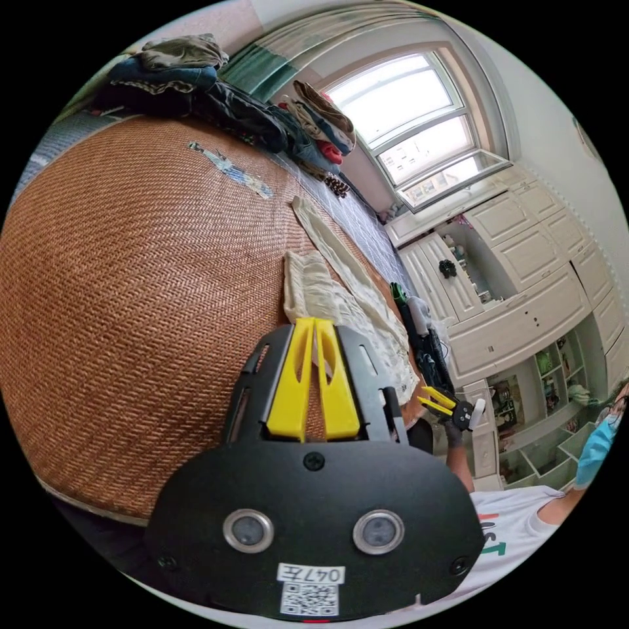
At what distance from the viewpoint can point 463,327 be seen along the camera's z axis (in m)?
1.607

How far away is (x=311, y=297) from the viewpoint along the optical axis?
0.966ft

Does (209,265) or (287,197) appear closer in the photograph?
(209,265)

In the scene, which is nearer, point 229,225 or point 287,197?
point 229,225

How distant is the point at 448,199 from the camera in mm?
1878

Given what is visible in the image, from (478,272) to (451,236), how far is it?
2.199ft

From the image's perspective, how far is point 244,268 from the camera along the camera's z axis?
0.239m

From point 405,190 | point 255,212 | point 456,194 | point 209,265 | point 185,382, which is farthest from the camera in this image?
point 405,190

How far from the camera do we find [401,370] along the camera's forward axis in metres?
0.628

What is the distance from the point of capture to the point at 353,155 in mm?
1836

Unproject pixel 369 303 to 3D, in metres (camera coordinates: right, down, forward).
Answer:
(0.171, -0.056, 0.583)

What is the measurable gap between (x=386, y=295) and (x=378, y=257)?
501mm

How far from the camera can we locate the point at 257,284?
0.247m

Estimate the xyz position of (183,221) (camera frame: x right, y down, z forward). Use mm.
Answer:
(-162, -120, 170)

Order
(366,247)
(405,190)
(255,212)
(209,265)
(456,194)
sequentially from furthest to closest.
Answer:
(405,190) > (456,194) > (366,247) > (255,212) > (209,265)

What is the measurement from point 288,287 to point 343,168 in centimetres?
266.9

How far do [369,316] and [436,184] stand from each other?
311.4 cm

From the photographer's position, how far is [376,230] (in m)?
2.127

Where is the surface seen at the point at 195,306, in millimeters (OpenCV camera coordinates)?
(-118, -13, 157)

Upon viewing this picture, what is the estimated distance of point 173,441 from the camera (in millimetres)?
101

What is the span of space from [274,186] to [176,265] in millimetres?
411

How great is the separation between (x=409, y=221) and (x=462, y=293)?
1.327 m
